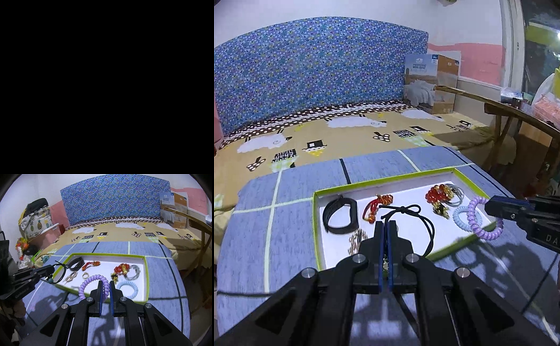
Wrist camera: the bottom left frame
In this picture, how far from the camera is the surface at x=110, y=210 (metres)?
1.142 m
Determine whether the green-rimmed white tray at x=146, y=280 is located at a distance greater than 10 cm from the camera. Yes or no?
Yes
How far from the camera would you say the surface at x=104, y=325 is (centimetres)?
13.5 cm
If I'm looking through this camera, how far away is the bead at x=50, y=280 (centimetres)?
14.5 cm
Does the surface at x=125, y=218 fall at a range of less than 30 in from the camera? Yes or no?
No
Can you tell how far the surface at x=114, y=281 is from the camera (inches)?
8.3 in
